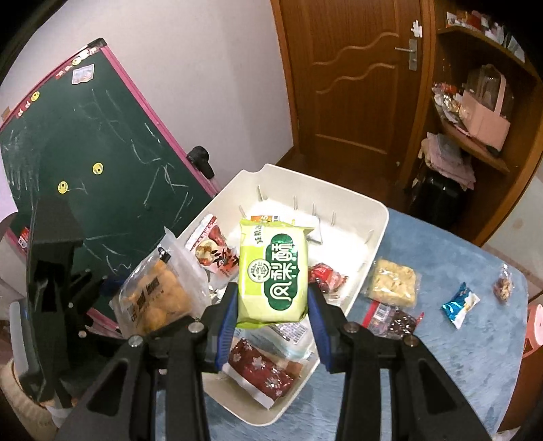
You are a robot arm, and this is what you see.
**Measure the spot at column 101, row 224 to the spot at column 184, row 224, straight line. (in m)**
About 0.243 meters

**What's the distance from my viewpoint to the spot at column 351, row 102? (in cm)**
About 103.5 centimeters

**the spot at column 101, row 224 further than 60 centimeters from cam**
No

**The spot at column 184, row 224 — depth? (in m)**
About 0.563 meters

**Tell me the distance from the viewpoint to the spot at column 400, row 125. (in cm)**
About 96.1 centimeters

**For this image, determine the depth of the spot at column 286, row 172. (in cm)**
About 33.1 centimeters

